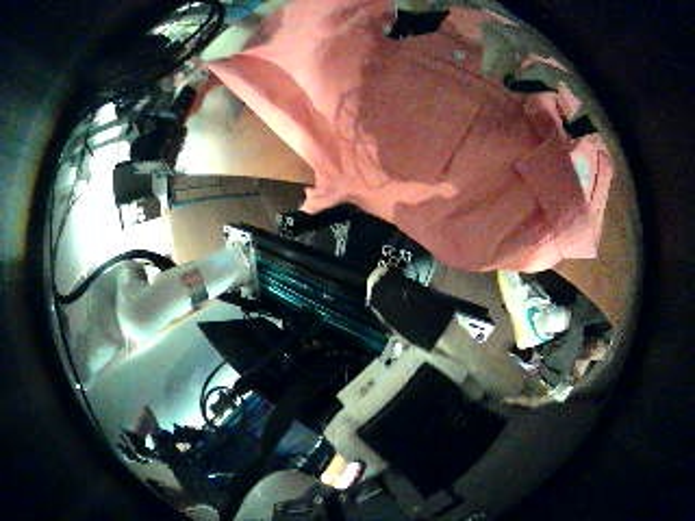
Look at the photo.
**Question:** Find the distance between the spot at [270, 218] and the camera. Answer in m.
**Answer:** roughly 1.305 m

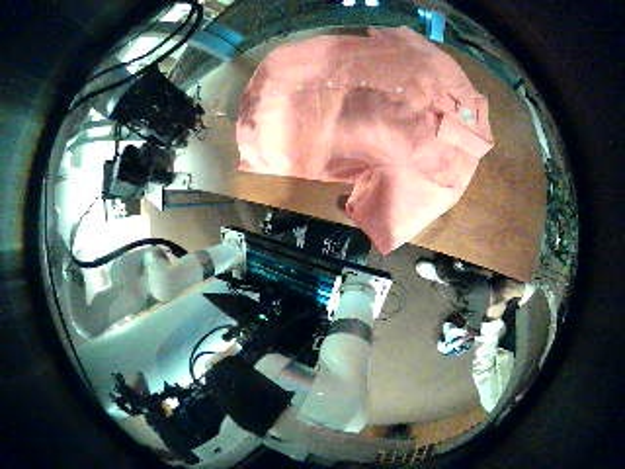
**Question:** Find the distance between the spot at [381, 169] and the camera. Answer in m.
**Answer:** roughly 0.248 m

